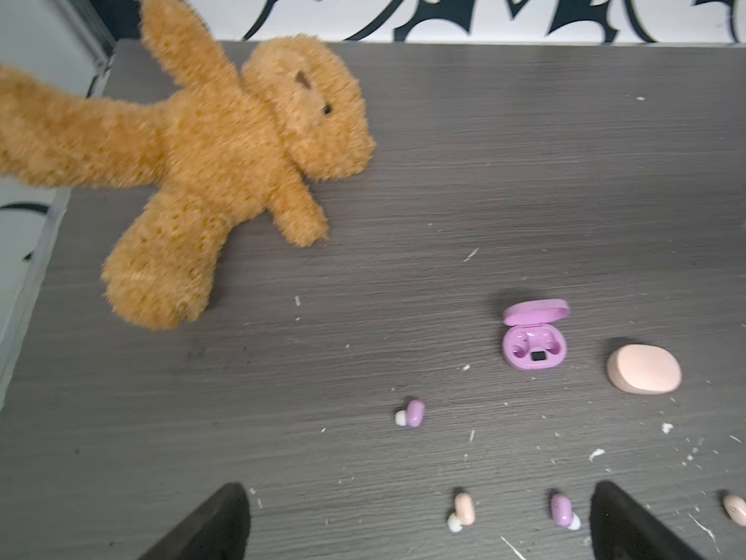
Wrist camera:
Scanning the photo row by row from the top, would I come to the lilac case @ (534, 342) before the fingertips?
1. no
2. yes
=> 2
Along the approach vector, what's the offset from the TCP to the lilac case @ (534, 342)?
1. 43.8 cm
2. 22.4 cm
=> 2
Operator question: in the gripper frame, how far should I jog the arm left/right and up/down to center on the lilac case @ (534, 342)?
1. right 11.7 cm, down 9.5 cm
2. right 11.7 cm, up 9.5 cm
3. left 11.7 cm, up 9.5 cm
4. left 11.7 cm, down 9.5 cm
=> 1
